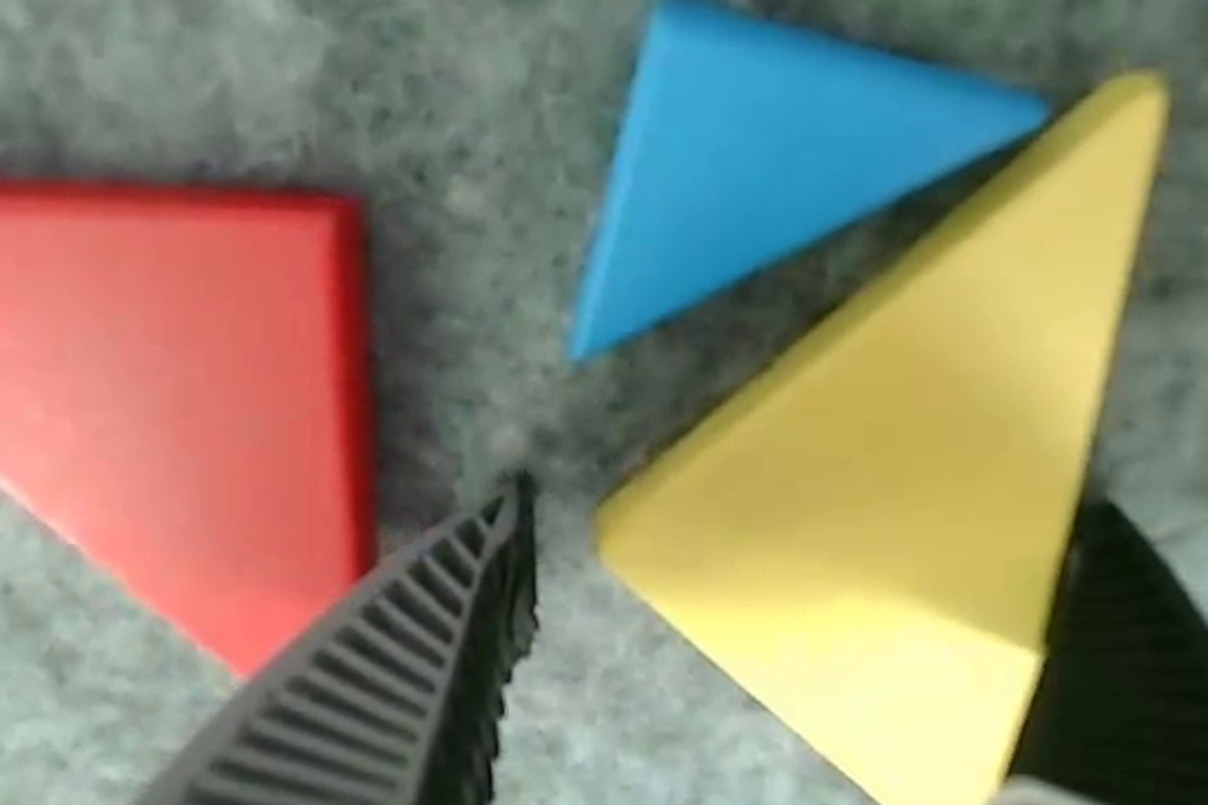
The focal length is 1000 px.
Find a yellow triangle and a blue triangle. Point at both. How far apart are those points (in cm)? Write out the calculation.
Yellow triangle: pixel (899, 496), depth ≈ 9.8 cm
Blue triangle: pixel (777, 153), depth ≈ 8.4 cm
Offset in the image plane ≈ 3.3 cm
Depth offset = 9.8 - 8.4 = 1.4 cm
Straight-line distance = sqrt(offset in the image plane^2 + depth offset^2) = sqrt(3.3^2 + 1.4^2) = 3.6 cm
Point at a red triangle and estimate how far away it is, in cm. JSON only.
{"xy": [171, 388], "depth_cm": 9.4}
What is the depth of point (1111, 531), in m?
0.10
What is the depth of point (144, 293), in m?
0.09
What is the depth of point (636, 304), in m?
0.09
